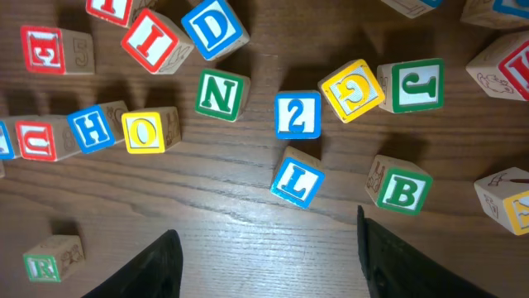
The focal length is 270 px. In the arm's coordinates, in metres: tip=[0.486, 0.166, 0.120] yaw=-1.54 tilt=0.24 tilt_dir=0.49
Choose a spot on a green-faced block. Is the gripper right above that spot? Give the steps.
Green-faced block: at (223, 92)
Going straight down, the gripper lands at: (277, 169)
Offset right in the image ≈ -0.036 m
Offset up in the image ≈ 0.053 m
Image right, in the arm's axes = (cos(yaw), sin(yaw)) = (cos(-1.54), sin(-1.54)) = (0.031, -1.000)
Image up, in the arm's axes = (-sin(yaw), cos(yaw)) = (1.000, 0.031)
Move = offset right · image right + offset up · image up = -0.036 · (0.031, -1.000) + 0.053 · (1.000, 0.031) = (0.052, 0.038) m
New position = tip + move = (0.486, 0.166) + (0.052, 0.038) = (0.538, 0.204) m
Length of the move = √(0.052² + 0.038²) = 0.064 m
Lined up (within 0.02 m)? 0.064 ≥ 0.02, so no
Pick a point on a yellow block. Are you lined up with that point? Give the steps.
Yellow block: at (142, 122)
Going straight down, the gripper lands at: (277, 169)
Offset right in the image ≈ -0.096 m
Offset up in the image ≈ 0.032 m
Image right, in the arm's axes = (cos(yaw), sin(yaw)) = (cos(-1.54), sin(-1.54)) = (0.031, -1.000)
Image up, in the arm's axes = (-sin(yaw), cos(yaw)) = (1.000, 0.031)
Move = offset right · image right + offset up · image up = -0.096 · (0.031, -1.000) + 0.032 · (1.000, 0.031) = (0.029, 0.097) m
New position = tip + move = (0.486, 0.166) + (0.029, 0.097) = (0.515, 0.263) m
Length of the move = √(0.029² + 0.097²) = 0.101 m
Lined up (within 0.02 m)? 0.101 ≥ 0.02, so no
